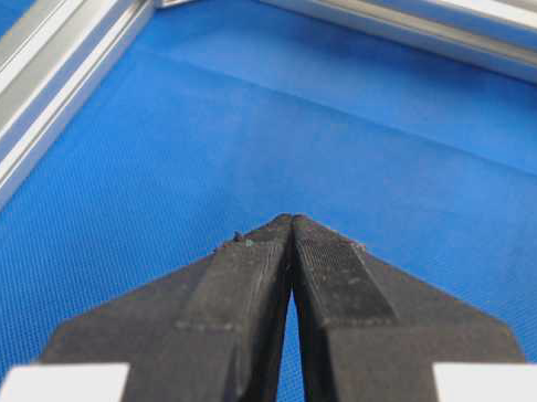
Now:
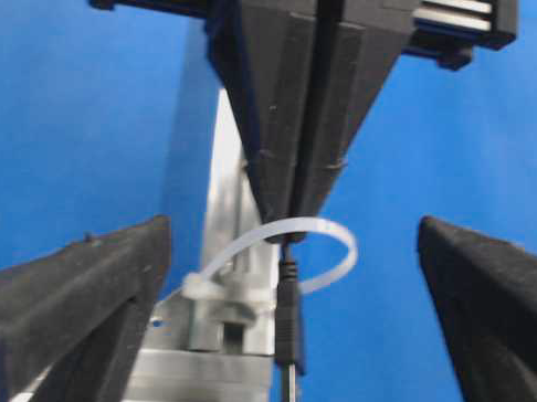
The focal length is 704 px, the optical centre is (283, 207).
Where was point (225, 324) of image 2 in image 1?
out of view
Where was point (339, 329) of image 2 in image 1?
out of view
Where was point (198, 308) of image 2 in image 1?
out of view
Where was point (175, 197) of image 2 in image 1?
out of view
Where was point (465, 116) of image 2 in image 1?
out of view
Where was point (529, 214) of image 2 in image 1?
out of view
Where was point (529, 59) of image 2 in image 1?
out of view
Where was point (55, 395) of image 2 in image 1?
on the gripper
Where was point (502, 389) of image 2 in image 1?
on the gripper
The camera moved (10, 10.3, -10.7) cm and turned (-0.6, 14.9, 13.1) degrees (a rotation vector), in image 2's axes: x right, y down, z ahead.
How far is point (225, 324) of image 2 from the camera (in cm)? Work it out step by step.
Match in image 1: out of view, so can't triangulate
Estimated depth ≈ 24.7 cm
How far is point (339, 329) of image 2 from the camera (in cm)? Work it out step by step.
Match in image 1: out of view, so can't triangulate
Estimated depth ≈ 28.3 cm
